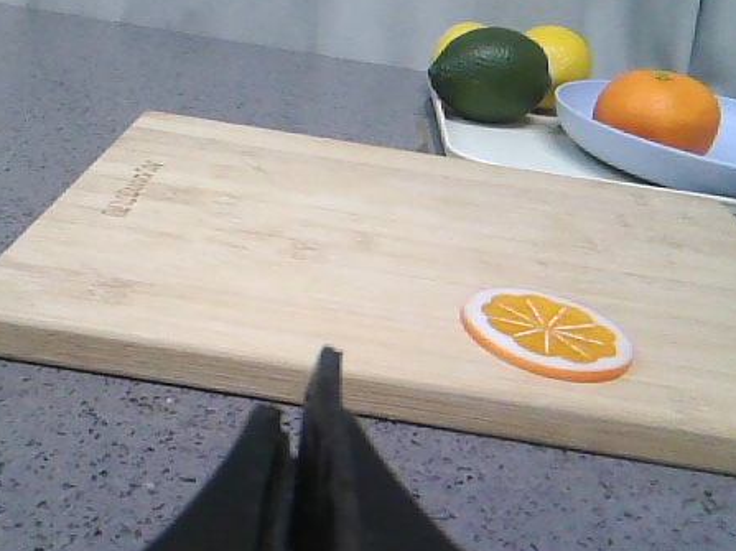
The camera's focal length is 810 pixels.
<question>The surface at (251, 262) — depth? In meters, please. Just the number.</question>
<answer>0.306</answer>
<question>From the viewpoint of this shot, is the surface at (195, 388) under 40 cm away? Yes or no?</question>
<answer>yes</answer>
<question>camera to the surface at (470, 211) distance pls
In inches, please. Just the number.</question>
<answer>15.6</answer>
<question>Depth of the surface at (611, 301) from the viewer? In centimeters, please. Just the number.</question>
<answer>32.9</answer>
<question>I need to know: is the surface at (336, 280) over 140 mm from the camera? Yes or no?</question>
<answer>yes</answer>
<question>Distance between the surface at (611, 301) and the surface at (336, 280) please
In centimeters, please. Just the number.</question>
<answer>11.1</answer>
